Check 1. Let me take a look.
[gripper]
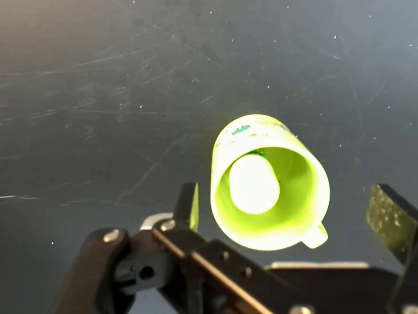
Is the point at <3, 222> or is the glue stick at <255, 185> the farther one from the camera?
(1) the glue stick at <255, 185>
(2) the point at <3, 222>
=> (2) the point at <3, 222>
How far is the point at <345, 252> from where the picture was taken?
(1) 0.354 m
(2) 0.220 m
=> (1) 0.354 m
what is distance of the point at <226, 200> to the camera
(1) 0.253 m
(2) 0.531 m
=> (1) 0.253 m
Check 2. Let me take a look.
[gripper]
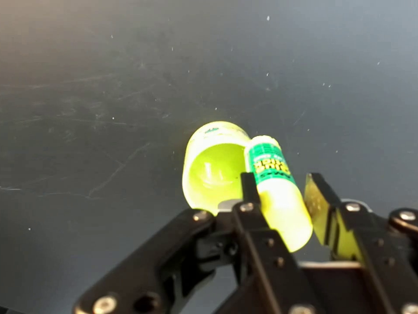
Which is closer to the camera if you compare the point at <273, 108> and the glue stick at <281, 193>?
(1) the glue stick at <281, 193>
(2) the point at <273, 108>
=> (1) the glue stick at <281, 193>
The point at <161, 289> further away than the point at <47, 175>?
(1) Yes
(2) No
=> (2) No
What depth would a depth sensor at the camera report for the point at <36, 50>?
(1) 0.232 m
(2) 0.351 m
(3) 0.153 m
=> (2) 0.351 m
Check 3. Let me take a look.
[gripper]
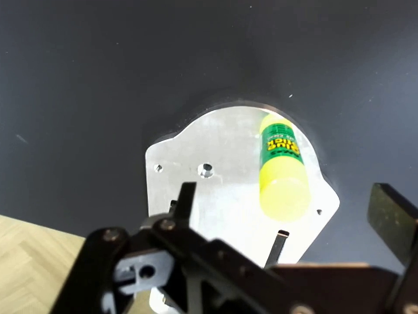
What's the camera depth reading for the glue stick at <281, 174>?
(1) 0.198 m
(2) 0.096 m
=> (1) 0.198 m
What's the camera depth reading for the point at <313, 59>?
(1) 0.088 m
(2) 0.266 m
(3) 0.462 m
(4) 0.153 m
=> (2) 0.266 m
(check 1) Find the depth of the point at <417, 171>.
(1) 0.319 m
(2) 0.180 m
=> (1) 0.319 m
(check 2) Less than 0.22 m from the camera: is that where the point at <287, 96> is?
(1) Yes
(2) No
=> (2) No
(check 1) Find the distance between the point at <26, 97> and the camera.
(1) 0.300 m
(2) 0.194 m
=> (1) 0.300 m
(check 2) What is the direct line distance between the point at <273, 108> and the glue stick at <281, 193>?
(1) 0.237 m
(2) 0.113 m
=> (1) 0.237 m
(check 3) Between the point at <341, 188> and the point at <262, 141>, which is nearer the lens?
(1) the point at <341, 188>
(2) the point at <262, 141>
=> (2) the point at <262, 141>
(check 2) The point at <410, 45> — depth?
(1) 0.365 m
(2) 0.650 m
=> (1) 0.365 m
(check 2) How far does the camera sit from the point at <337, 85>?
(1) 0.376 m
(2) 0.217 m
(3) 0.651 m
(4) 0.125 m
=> (1) 0.376 m
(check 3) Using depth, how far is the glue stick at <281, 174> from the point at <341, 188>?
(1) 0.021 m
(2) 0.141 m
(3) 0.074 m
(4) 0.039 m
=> (2) 0.141 m
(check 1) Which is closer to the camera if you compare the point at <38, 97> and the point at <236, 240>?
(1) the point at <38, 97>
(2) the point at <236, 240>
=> (2) the point at <236, 240>
